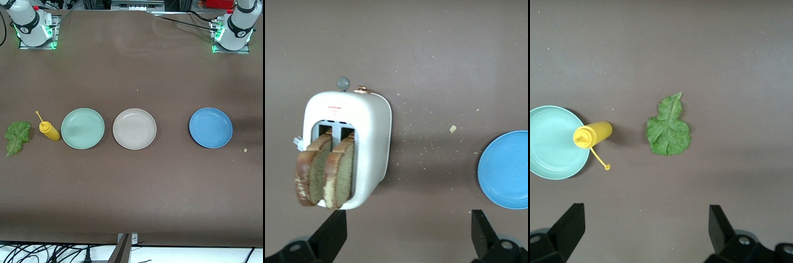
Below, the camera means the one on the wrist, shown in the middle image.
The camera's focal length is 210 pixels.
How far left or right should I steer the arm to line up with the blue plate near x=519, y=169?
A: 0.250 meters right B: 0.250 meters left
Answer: A: 0.250 meters right
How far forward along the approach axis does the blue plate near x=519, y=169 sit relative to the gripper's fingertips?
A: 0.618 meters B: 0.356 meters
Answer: B: 0.356 meters
